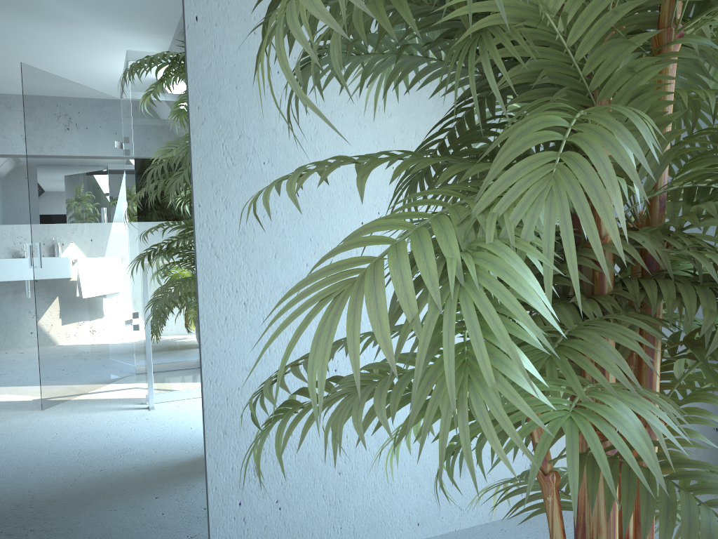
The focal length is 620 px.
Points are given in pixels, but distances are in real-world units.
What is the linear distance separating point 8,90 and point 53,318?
557mm

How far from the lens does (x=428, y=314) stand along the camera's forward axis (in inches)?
19.6

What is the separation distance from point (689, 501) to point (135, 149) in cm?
143

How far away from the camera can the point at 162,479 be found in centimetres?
165

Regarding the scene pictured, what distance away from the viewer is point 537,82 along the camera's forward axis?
2.40 ft

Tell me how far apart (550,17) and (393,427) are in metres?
1.47

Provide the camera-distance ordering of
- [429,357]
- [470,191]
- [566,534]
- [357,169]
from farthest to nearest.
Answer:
[566,534] > [470,191] > [357,169] > [429,357]

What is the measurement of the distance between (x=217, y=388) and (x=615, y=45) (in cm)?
134

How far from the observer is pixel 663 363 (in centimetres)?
87

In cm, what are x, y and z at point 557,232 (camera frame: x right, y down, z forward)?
(30, -6, 94)

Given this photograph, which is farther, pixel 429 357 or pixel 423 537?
pixel 423 537

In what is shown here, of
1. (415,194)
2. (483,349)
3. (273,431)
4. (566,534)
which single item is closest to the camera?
(483,349)

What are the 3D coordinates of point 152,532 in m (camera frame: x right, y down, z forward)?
(-0.55, 0.69, 1.64)

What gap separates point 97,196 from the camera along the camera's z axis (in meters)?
1.57

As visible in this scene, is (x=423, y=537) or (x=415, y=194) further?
(x=423, y=537)

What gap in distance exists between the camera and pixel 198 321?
1675mm

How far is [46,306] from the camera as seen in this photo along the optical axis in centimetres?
153

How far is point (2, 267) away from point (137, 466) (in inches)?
23.8

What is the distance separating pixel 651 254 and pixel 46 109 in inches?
55.5

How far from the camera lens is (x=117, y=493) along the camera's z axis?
1.61 m

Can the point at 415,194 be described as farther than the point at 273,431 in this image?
No

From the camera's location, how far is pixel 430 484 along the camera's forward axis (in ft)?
6.42

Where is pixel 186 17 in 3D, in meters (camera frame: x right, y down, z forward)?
(-0.45, -0.66, 1.63)
